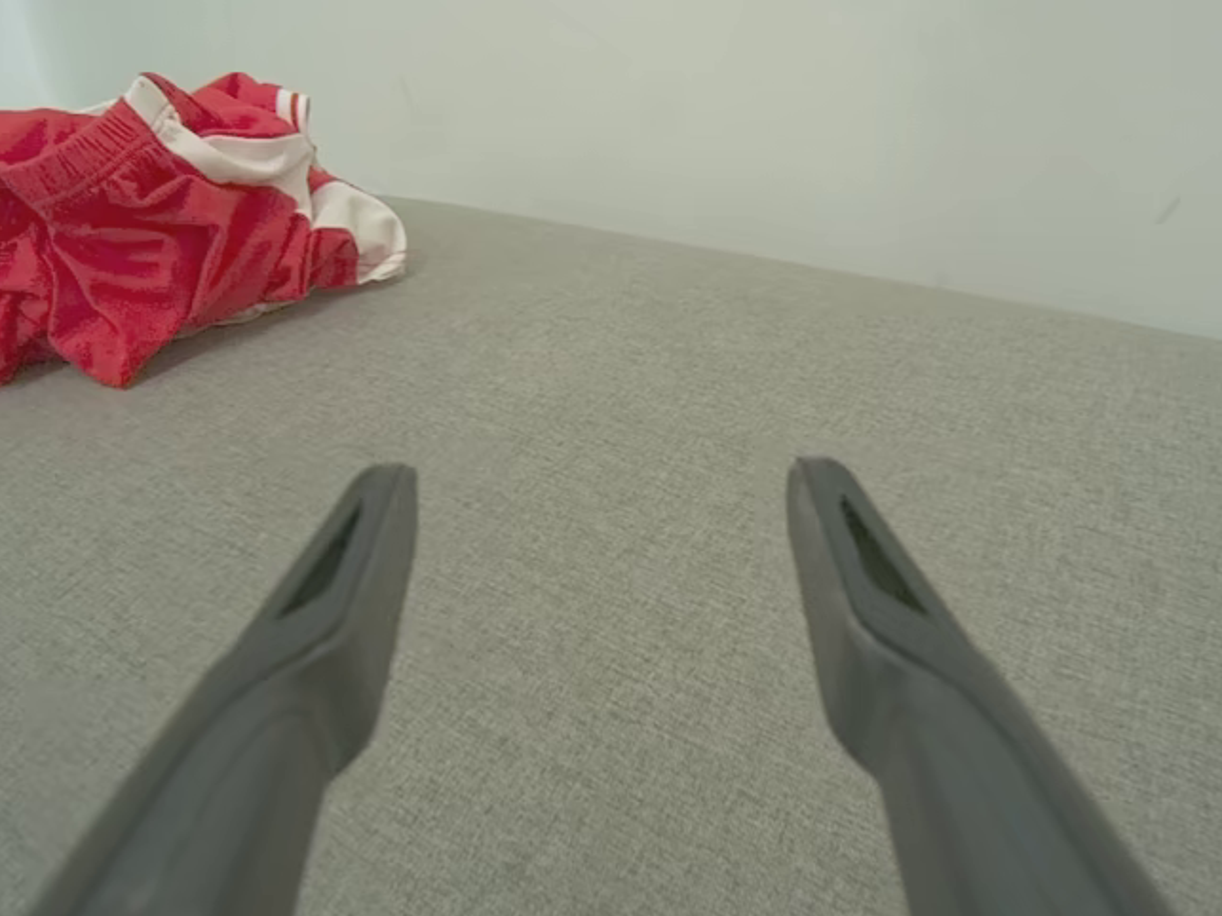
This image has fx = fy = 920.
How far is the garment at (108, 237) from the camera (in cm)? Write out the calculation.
Real span ≈ 9.9 cm
Edge pixels: (81, 113), (138, 369)
Span in the image = √((138 - 81)² + (369 - 113)²) = 262 px
Depth = focal length · real span / span in the image = 920 · 9.9 / 262 = 34.8 cm
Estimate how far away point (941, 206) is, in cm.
59.2
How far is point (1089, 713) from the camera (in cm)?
21.1
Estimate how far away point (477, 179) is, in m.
0.79
